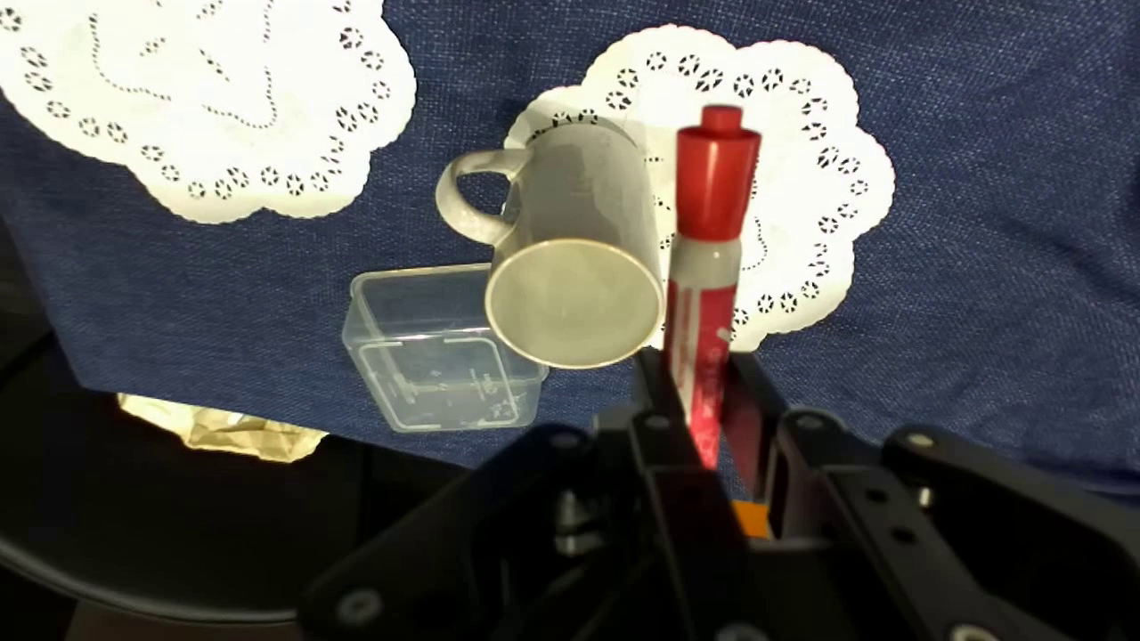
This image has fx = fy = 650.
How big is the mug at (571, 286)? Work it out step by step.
Actual size ≈ 12.7 cm
Opposite edges: (529, 144), (595, 366)
Size in the image = √((595 − 529)² + (366 − 144)²) = 232 px
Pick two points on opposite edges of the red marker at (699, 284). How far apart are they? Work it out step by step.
Actual size ≈ 1.6 cm
Opposite edges: (669, 280), (735, 289)
Size in the image = √((735 − 669)² + (289 − 280)²) = 67 px
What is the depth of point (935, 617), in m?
0.072
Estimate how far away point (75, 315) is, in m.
0.506
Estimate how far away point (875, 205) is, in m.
0.409
